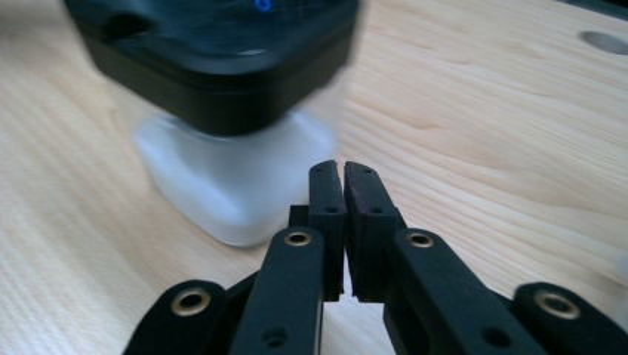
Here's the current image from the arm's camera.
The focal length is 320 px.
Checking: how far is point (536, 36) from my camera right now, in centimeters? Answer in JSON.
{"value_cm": 31.1}
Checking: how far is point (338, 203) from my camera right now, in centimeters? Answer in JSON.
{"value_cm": 8.1}
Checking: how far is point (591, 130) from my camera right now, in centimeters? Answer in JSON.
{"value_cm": 21.6}
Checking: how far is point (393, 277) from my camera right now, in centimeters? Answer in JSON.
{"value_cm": 7.4}
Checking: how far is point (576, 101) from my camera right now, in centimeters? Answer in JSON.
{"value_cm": 23.9}
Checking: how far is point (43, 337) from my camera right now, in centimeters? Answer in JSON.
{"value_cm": 10.9}
